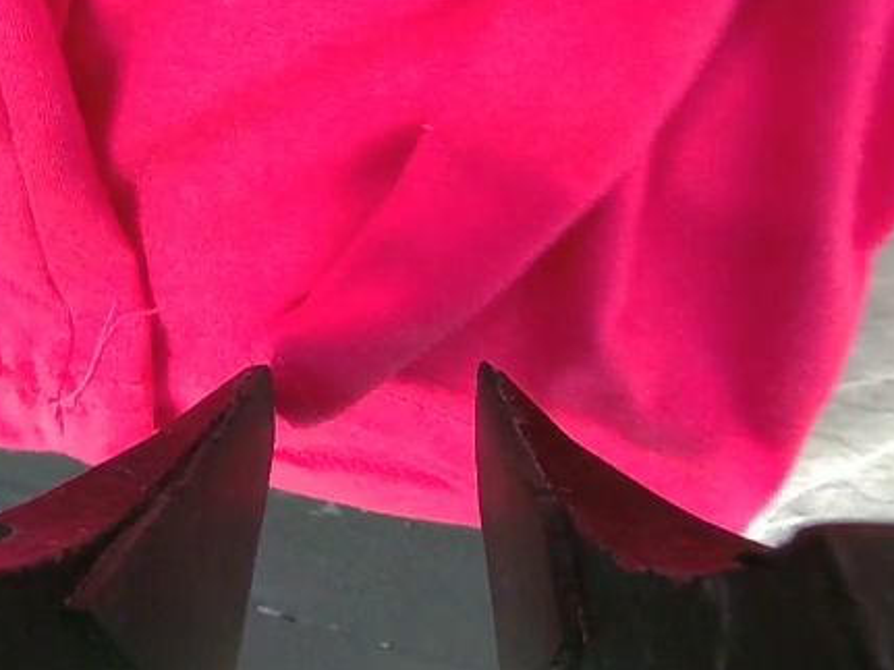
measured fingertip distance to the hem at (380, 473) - 1.6 inches
